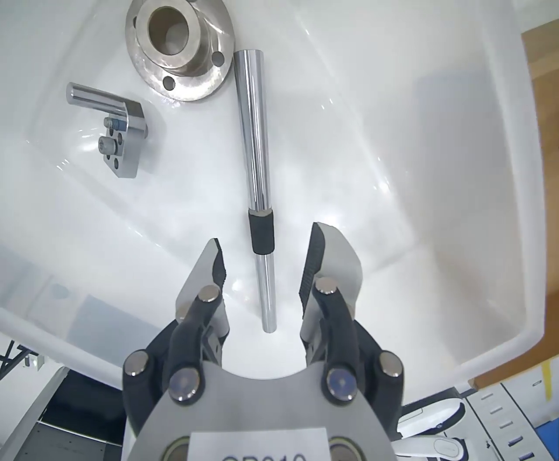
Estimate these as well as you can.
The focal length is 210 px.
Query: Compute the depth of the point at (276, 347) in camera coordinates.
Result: roughly 25.7 cm
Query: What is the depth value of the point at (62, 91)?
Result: roughly 12.1 cm
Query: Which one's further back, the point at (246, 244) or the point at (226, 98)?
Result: the point at (246, 244)
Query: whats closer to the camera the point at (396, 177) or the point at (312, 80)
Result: the point at (312, 80)
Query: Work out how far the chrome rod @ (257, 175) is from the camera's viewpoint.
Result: roughly 14.2 cm
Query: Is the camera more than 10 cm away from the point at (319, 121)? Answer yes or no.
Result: yes
